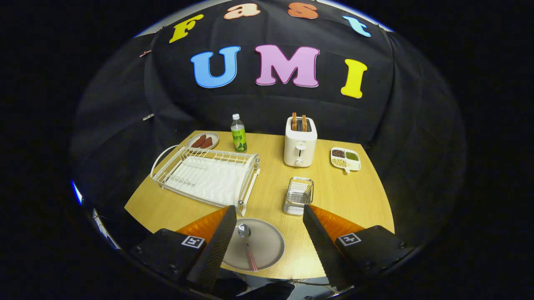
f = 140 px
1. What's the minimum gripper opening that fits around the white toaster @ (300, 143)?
11.8 cm
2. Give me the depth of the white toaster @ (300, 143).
48.7 cm
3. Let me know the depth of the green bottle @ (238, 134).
57.4 cm
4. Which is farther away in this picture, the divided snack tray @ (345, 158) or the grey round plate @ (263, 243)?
the divided snack tray
